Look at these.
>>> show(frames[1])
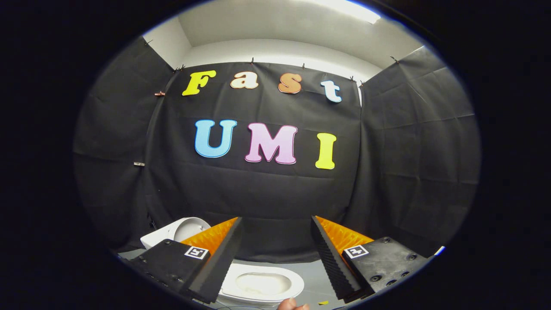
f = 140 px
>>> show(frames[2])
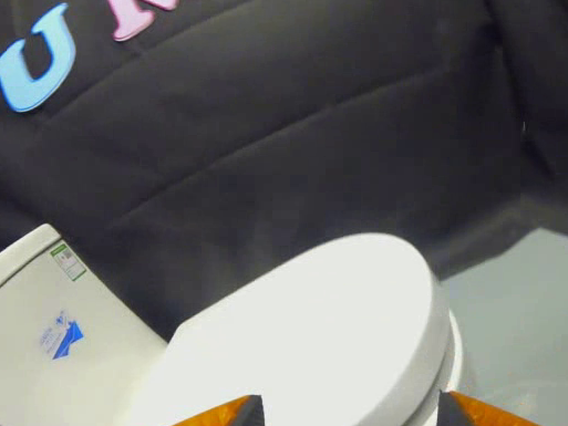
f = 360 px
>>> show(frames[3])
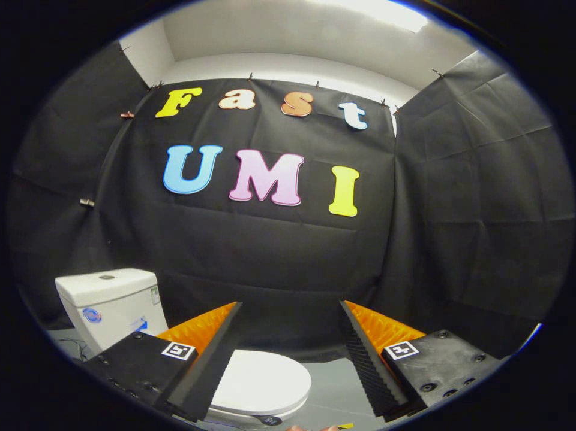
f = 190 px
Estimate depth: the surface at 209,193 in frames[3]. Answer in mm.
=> 930 mm
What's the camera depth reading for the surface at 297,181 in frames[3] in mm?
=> 1001 mm
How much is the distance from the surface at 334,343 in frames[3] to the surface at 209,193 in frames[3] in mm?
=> 1282 mm
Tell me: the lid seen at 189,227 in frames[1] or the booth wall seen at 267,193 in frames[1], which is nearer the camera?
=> the lid
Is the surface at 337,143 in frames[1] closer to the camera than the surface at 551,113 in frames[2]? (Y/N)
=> N
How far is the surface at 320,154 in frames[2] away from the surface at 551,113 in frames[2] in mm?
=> 678 mm
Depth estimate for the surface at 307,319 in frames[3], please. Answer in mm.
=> 939 mm
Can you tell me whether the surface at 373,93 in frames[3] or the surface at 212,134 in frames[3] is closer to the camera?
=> the surface at 212,134 in frames[3]
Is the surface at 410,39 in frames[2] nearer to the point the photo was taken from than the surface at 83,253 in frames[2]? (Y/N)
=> Y
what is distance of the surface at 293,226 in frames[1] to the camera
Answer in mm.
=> 974 mm
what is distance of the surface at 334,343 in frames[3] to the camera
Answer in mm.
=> 951 mm
